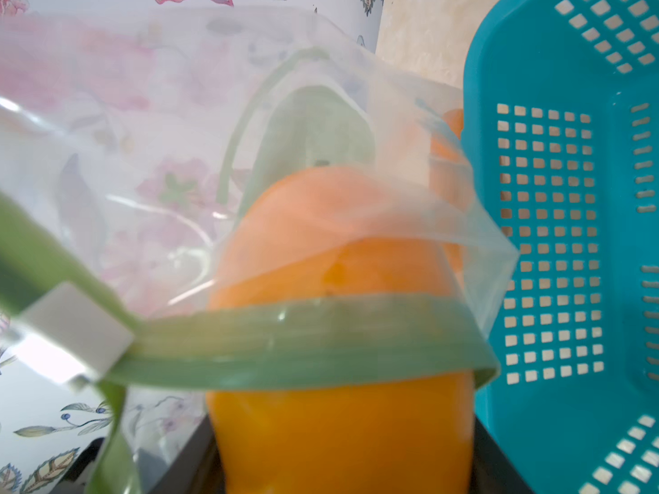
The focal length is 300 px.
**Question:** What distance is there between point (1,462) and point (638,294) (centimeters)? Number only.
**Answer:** 85.1

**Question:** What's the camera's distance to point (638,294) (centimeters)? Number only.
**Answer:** 18.1

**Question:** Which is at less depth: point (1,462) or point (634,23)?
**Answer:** point (634,23)

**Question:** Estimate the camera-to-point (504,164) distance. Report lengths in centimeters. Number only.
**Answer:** 18.2

